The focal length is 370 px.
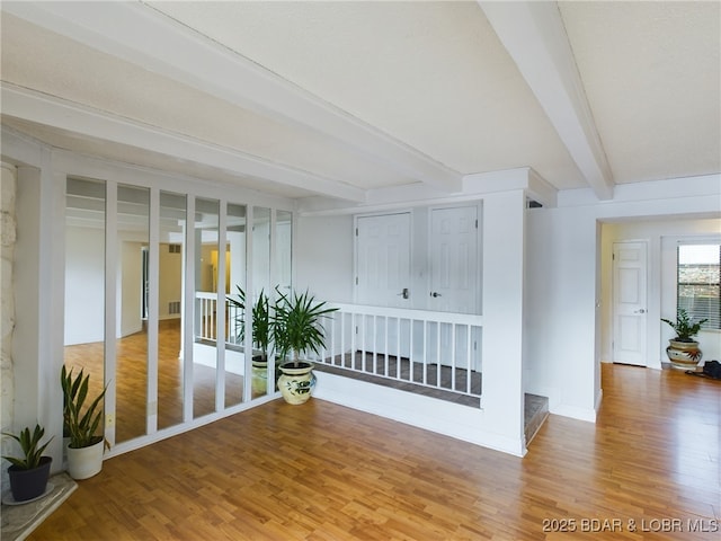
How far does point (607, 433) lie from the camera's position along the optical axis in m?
3.42

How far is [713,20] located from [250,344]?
401 cm

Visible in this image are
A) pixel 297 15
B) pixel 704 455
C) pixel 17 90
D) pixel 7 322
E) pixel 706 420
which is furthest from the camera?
pixel 706 420

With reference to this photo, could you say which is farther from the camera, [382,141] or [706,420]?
[706,420]

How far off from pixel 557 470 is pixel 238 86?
10.8 feet

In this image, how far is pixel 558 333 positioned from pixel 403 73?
3.41 meters

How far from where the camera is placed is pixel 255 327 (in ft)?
13.5

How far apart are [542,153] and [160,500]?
3525 mm

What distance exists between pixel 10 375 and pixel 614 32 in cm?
380

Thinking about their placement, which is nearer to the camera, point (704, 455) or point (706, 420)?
point (704, 455)

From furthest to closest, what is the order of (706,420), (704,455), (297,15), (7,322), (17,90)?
(706,420)
(704,455)
(7,322)
(17,90)
(297,15)

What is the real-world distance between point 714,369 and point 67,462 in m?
7.49

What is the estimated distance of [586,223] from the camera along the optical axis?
12.4ft

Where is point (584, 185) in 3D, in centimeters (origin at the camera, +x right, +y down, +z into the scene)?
(223, -85, 367)

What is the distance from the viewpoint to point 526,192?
123 inches

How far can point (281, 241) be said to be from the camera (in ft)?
15.1

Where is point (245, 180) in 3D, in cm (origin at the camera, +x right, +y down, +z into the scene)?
(-113, -87, 359)

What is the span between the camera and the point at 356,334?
5.13 m

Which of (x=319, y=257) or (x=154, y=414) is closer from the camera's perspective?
(x=154, y=414)

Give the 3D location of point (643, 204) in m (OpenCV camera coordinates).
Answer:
(2.68, -0.62, 3.48)

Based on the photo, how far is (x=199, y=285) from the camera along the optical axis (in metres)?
3.57

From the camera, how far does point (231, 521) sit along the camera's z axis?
7.25 feet

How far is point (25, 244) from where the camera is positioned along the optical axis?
2.53m
